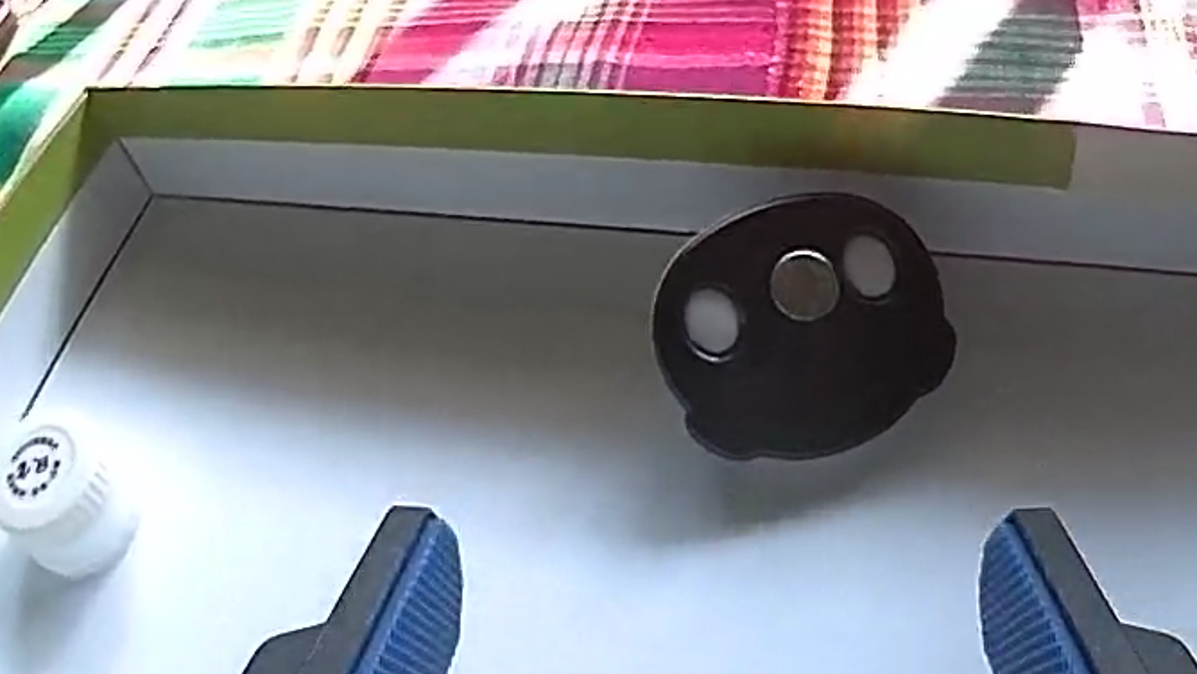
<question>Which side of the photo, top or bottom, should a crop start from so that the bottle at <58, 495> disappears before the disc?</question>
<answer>bottom</answer>
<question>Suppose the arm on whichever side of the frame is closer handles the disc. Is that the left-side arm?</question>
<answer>no</answer>
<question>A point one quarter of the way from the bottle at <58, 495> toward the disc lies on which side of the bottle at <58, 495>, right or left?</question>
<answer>right</answer>
